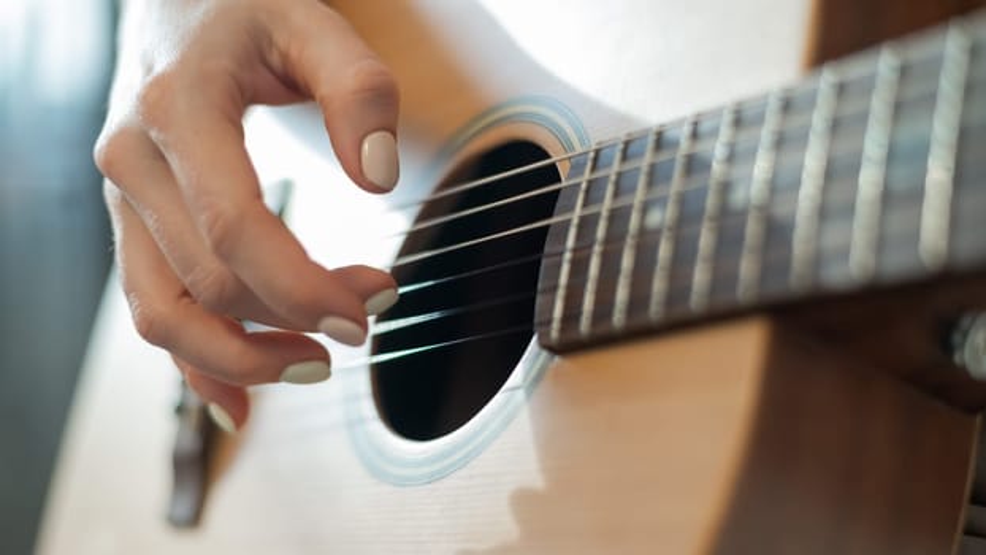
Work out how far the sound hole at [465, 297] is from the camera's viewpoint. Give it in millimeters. ~510 mm.
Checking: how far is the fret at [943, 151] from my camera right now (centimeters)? ~33.2 cm.
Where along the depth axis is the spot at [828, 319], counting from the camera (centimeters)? ~35.8 cm.
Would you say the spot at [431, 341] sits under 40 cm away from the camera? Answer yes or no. No.
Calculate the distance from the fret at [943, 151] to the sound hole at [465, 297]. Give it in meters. ~0.206 m.
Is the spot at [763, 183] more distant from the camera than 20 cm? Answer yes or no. Yes.
